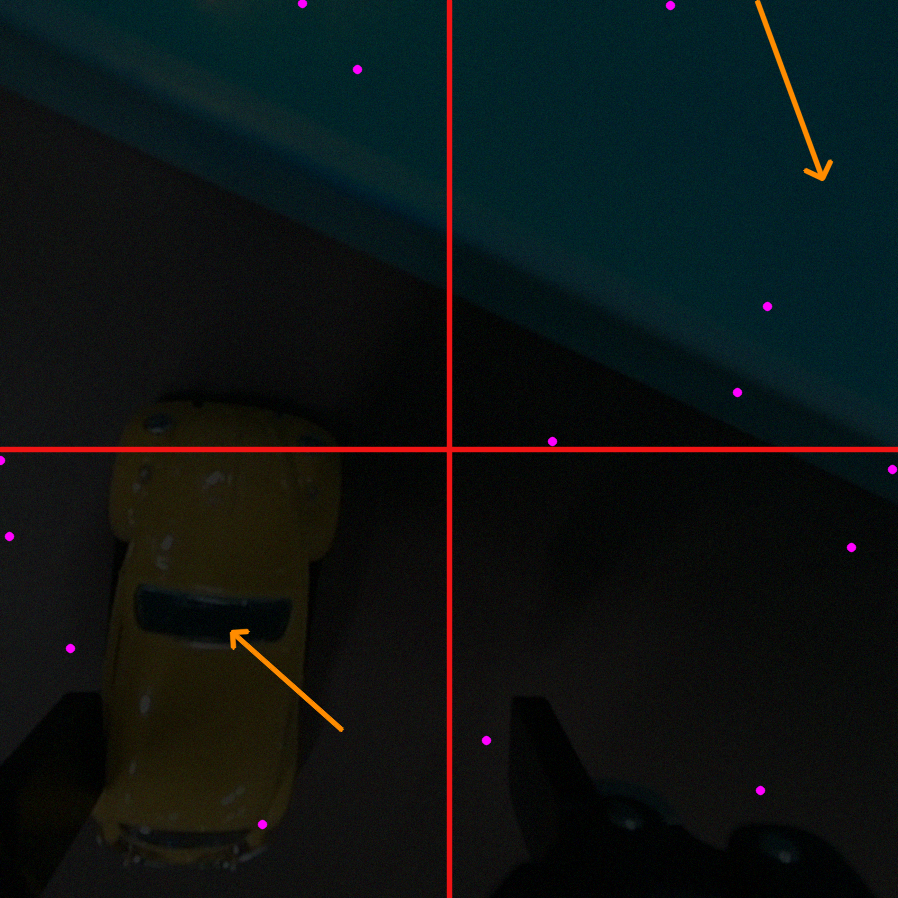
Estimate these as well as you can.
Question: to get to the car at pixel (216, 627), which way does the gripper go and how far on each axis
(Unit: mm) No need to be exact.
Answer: 18 mm to the left, then 28 mm up, then 19 mm back

